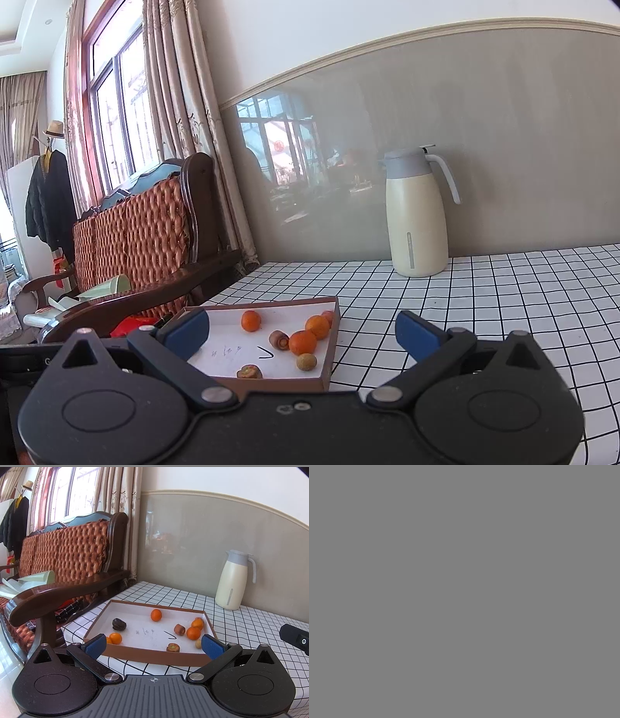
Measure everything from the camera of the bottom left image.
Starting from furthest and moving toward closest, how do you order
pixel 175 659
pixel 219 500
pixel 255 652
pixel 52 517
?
pixel 52 517
pixel 219 500
pixel 175 659
pixel 255 652

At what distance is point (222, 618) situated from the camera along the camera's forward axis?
53.7cm

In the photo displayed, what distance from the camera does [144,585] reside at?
78.9 cm

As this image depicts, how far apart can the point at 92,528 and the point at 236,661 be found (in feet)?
2.896

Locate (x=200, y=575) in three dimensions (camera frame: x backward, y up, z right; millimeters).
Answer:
(-749, 132, 247)

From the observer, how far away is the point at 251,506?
49.9 centimetres

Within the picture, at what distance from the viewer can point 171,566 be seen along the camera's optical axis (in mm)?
798

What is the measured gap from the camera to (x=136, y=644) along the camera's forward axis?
1.210 feet

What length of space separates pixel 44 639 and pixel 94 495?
89.6 centimetres

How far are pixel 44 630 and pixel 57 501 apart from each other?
184.6cm

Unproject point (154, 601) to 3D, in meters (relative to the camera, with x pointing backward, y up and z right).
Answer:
(-0.626, -0.005, 0.002)

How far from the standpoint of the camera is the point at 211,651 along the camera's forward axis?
0.369 ft

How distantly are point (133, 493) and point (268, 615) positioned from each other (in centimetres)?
101.2

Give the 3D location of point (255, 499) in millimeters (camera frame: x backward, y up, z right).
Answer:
(-473, 535, 538)

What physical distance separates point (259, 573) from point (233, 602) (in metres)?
0.247

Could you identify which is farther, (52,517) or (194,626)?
(52,517)

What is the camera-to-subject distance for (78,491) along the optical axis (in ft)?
3.274

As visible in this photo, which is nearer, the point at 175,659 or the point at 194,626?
the point at 175,659

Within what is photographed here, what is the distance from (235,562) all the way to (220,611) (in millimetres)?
225

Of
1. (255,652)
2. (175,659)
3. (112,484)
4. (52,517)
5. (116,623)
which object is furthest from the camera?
(52,517)

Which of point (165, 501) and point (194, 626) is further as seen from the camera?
point (165, 501)

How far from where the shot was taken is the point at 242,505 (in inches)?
20.43

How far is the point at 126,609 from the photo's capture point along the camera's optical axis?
494mm
